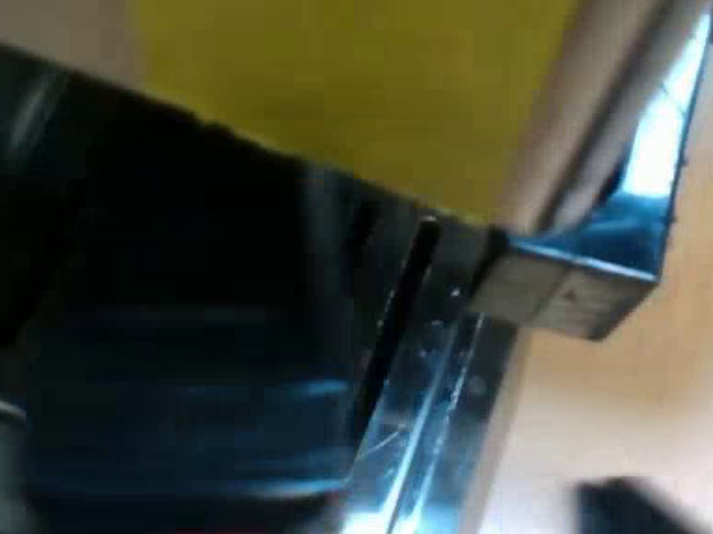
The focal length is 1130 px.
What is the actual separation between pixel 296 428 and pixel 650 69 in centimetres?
3.9

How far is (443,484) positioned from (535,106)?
0.612 ft

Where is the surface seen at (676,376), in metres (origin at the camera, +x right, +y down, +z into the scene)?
(0.089, 0.031, 0.320)

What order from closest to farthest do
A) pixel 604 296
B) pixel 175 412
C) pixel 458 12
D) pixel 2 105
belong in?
pixel 458 12 → pixel 175 412 → pixel 604 296 → pixel 2 105

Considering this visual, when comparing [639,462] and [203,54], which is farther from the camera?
[639,462]

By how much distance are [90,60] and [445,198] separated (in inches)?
1.04

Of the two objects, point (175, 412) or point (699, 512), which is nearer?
point (175, 412)

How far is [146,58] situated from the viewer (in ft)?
0.251

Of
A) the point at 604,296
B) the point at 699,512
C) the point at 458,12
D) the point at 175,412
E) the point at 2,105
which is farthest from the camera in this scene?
the point at 699,512

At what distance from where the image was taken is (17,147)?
10.41 inches

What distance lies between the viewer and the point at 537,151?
6.9 cm

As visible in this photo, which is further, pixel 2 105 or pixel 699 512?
pixel 699 512

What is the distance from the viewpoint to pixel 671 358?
12.70 inches

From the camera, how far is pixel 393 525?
23.7 centimetres

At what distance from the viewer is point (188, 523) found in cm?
8.5

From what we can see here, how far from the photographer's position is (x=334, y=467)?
3.40 inches

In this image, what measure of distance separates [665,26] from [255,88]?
2.7 cm

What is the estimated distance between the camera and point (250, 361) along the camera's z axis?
0.088 m

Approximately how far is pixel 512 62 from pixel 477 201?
0.015 m

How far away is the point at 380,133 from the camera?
73 millimetres

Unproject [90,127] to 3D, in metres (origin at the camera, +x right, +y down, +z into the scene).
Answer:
(-0.064, -0.033, 0.270)

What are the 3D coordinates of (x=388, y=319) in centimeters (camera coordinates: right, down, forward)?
(0.7, 1.2, 25.7)
